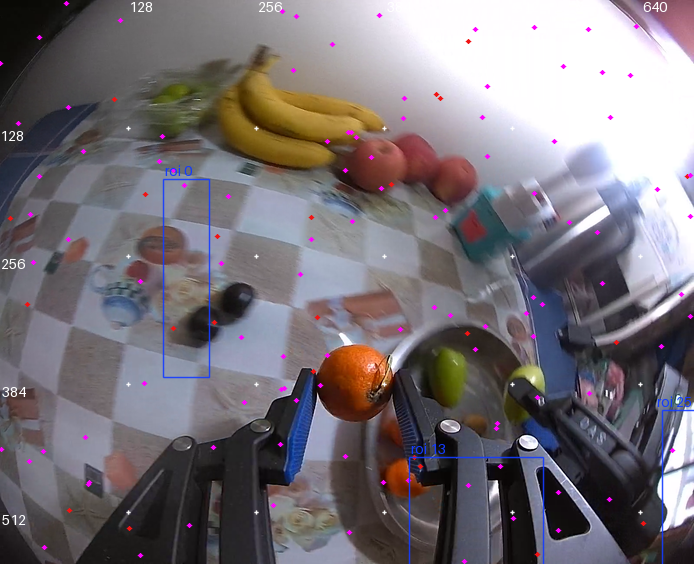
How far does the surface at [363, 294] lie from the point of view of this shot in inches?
9.8
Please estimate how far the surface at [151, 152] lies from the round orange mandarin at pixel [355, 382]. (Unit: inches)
13.3
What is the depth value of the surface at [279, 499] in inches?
6.0
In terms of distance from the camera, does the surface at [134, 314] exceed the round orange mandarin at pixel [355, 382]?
Yes.
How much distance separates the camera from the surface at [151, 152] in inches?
8.3
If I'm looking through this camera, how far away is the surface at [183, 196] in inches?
8.3
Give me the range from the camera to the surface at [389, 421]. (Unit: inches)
8.2
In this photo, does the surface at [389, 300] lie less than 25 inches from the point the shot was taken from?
Yes.
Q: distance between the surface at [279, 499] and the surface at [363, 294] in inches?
7.5
